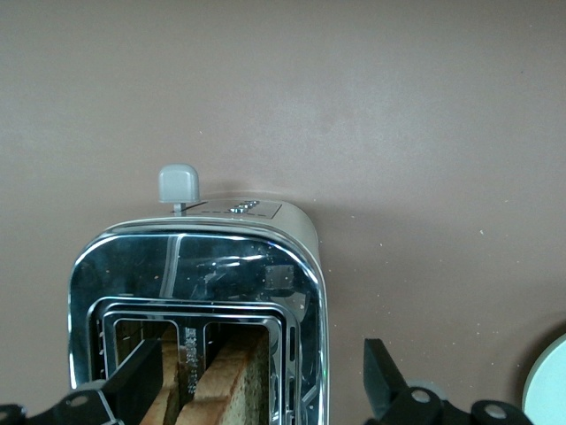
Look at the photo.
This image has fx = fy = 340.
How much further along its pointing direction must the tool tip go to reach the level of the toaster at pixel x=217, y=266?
about 0.9 in
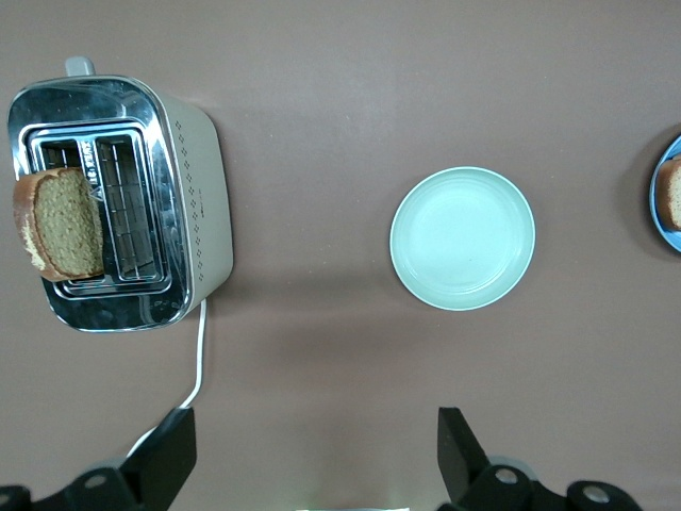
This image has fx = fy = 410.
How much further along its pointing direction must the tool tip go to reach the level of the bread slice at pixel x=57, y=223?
about 8.6 in
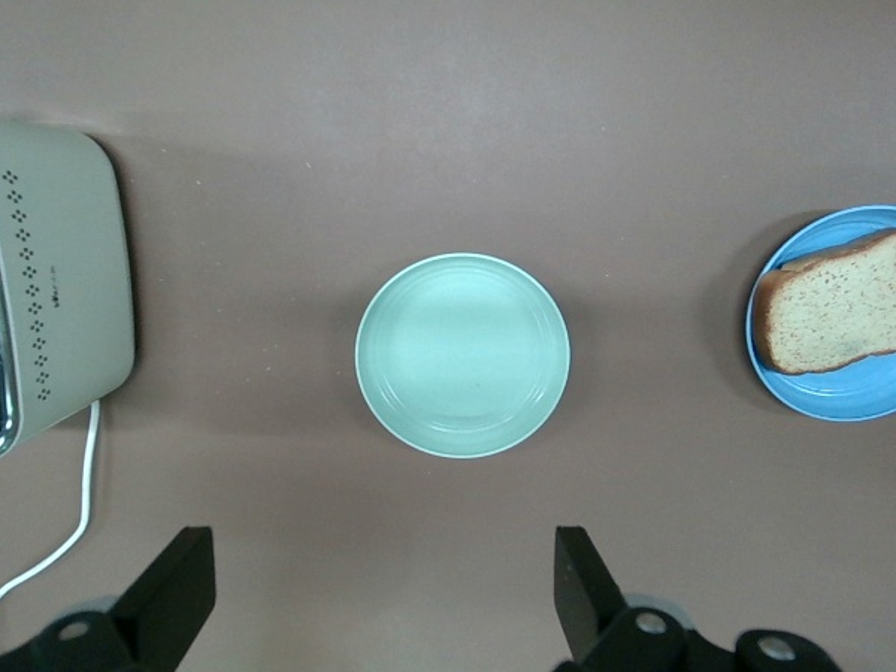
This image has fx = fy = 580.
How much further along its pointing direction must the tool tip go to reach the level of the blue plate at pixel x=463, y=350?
about 15.5 in
